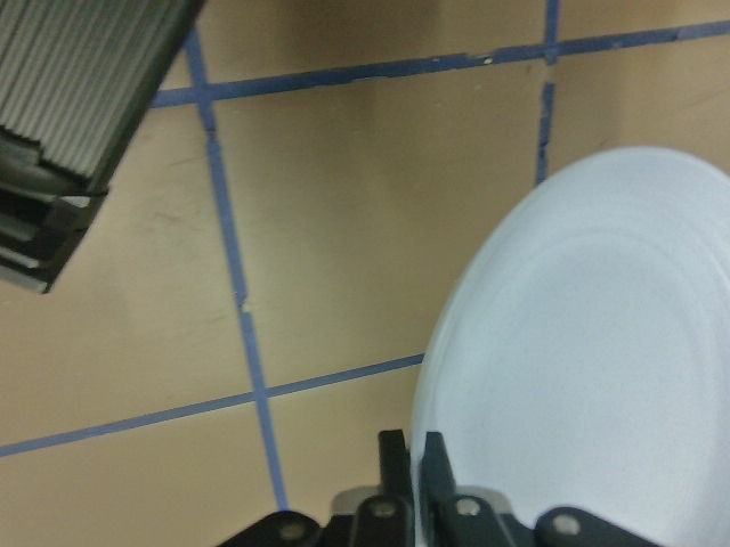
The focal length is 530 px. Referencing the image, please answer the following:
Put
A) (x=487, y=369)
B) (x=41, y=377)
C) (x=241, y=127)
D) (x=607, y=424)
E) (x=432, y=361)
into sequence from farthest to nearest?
(x=41, y=377) > (x=241, y=127) > (x=607, y=424) > (x=487, y=369) > (x=432, y=361)

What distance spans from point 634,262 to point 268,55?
0.246 m

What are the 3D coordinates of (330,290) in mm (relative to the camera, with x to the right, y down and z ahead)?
(-29, 11, 411)

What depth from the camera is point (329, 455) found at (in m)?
0.484

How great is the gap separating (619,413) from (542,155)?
0.245 meters

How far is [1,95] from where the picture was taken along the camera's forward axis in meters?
0.289

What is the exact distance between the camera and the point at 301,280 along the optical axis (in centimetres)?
40.2

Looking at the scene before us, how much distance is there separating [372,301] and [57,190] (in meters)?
0.230

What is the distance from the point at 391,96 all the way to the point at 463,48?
2.28 inches

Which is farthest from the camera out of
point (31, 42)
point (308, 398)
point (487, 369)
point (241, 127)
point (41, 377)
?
point (308, 398)

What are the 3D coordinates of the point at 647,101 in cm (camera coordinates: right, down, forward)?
(21.6, -13.5, 40.9)

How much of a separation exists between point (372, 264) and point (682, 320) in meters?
0.233

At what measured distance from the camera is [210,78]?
327 mm

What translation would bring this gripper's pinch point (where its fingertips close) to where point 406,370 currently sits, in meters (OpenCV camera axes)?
(0.021, 0.026, 0.304)

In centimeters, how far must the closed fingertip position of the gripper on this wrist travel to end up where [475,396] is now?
3.5

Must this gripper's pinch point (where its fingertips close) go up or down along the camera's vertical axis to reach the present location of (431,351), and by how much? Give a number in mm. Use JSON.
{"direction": "up", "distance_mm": 35}

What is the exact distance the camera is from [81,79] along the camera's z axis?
296mm

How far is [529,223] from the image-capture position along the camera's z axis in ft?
0.567

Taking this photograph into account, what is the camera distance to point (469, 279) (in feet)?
0.524

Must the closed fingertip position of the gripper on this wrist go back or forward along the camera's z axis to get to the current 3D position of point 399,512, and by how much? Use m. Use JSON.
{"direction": "back", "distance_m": 0.048}

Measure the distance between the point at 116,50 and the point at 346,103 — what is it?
5.47 inches

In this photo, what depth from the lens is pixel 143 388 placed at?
1.337 ft

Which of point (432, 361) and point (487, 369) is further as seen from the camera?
point (487, 369)

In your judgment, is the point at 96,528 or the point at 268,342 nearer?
the point at 268,342

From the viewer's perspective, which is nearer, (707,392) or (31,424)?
(707,392)

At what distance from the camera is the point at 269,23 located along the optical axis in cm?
32.2

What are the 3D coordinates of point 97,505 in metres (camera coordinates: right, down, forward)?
(-0.228, 0.194, 0.444)
